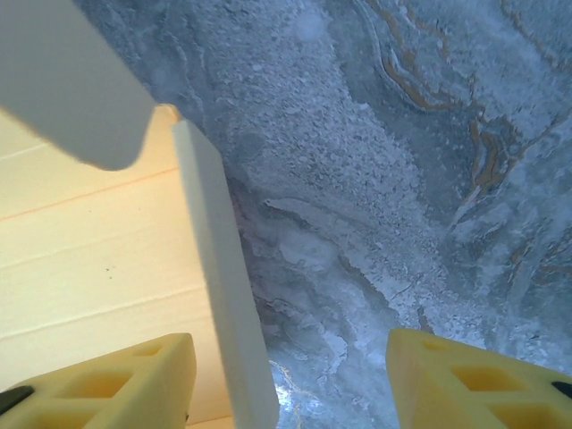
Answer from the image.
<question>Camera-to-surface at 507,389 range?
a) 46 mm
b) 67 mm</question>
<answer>b)</answer>
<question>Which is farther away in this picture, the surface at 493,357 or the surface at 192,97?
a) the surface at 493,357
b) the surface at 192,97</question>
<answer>b)</answer>
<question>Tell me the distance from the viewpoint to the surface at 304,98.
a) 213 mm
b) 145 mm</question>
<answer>b)</answer>
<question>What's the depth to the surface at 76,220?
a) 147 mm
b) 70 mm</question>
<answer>a)</answer>
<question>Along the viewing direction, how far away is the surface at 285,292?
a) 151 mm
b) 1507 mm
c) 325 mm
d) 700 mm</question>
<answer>a)</answer>
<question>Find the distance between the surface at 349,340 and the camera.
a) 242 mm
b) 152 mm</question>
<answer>b)</answer>
